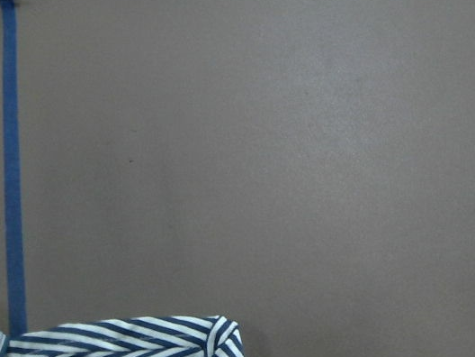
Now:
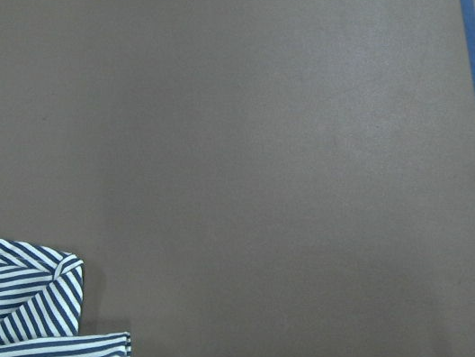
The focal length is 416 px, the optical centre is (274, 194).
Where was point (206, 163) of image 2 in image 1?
[349, 173]
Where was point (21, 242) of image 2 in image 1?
[141, 318]
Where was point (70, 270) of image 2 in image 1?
[228, 338]
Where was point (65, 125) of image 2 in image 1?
[160, 164]
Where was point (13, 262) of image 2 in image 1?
[138, 346]
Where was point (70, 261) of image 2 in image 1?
[224, 326]
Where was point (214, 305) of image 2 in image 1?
[420, 342]
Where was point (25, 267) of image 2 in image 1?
[160, 348]
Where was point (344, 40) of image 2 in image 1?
[457, 13]
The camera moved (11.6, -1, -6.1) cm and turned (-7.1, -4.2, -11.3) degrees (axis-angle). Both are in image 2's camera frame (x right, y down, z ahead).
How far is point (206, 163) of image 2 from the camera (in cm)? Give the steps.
Match in image 1: (349, 173)
Lens distortion: small
Corrected for the turn = (349, 173) rotated by (7.1, 4.2, 11.3) degrees = (390, 139)
Shift in x = 390 − 206 = 184 px
Pixels from centre = 390 − 274 = 116 px
Depth = (focal length × move right − pixels from centre × move ahead) ÷ shift = (416 × 11.6 − 116 × (-6.1)) ÷ 184 = (4825.6 − (-707.6)) ÷ 184 = 5533.2 ÷ 184 = 30.1 cm
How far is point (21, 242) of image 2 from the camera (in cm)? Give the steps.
Match in image 1: (141, 318)
Lens distortion: small
Corrected for the turn = (141, 318) rotated by (7.1, 4.2, 11.3) degrees = (161, 238)
Shift in x = 161 − 21 = 140 px
Pixels from centre = 161 − 274 = -113 px
Depth = (focal length × move right − pixels from centre × move ahead) ÷ shift = (416 × 11.6 − (-113) × (-6.1)) ÷ 140 = (4825.6 − 689.3) ÷ 140 = 4136.3 ÷ 140 = 29.5 cm
